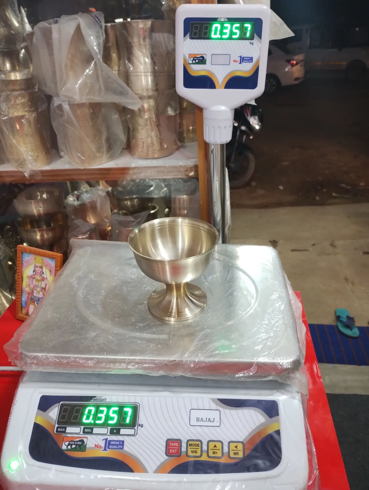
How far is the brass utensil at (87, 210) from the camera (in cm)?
93.8
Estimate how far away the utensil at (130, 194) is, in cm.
94.4
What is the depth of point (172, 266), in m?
0.430
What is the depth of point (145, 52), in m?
0.734
